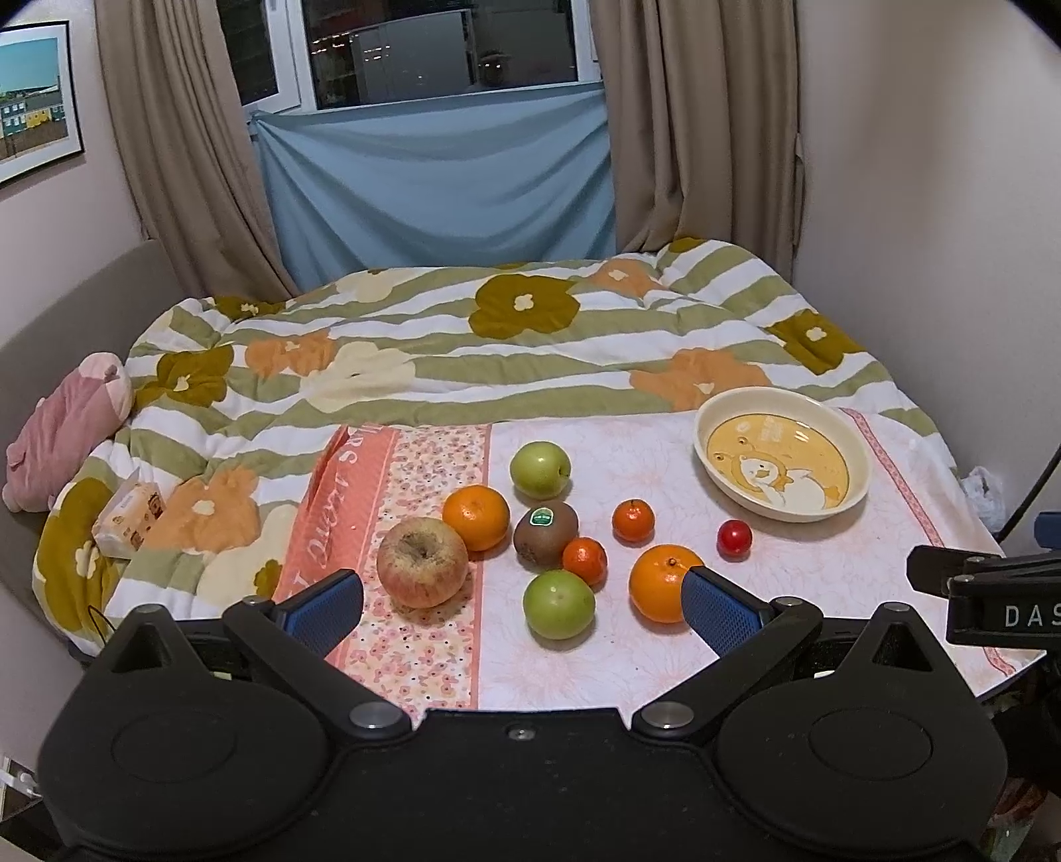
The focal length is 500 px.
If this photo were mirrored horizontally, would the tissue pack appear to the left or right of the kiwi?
right
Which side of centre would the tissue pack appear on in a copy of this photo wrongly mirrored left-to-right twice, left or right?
left
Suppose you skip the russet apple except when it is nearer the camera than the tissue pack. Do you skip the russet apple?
no
